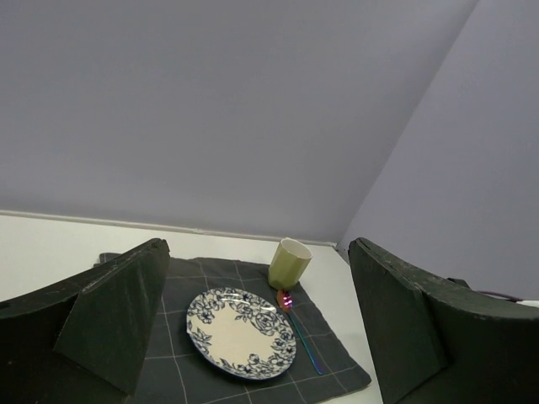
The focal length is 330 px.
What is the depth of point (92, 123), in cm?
66.5
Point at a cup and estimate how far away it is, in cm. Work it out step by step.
Location: (292, 256)
Endpoints: (278, 289), (299, 242)
Span in the image = √((299 − 278)² + (289 − 242)²) = 51 px
Real span ≈ 12.4 cm
Distance = focal length × real span ÷ span in the image = 330 × 12.4 ÷ 51 = 80.2 cm
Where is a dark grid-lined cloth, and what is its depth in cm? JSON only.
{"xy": [177, 374], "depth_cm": 49.0}
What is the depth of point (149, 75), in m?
0.665
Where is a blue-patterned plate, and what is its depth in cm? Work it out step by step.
Location: (240, 332)
Endpoints: (189, 307), (293, 359)
Span in the image = √((293 − 189)² + (359 − 307)²) = 116 px
Real span ≈ 21.3 cm
Distance = focal length × real span ÷ span in the image = 330 × 21.3 ÷ 116 = 60.6 cm
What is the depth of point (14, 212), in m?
0.665
